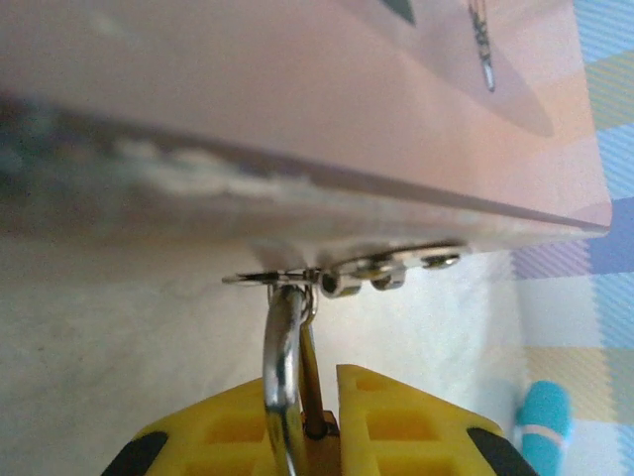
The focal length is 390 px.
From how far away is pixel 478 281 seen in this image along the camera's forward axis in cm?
35.2

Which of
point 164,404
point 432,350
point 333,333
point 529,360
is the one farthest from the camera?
point 529,360

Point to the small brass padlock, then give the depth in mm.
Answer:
(322, 449), 77 mm

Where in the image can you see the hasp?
[342,281]

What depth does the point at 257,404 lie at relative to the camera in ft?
0.23

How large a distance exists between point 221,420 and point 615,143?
1.875 feet

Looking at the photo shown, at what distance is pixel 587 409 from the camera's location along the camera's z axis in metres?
0.47

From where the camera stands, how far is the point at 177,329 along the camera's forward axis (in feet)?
0.37

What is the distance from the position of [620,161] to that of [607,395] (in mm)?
281

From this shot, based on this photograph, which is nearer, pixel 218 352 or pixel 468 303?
pixel 218 352

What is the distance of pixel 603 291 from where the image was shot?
46.7 centimetres

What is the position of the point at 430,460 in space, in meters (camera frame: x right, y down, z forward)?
(0.018, 0.033, 0.058)

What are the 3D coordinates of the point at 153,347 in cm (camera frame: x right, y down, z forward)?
(-4.4, 3.0, 10.6)

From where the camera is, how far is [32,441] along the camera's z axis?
0.08 m

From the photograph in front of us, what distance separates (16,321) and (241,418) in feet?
0.18

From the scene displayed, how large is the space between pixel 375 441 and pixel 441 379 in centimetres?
22.2

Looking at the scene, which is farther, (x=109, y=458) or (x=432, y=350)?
(x=432, y=350)

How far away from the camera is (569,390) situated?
485 millimetres

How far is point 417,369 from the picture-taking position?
232mm
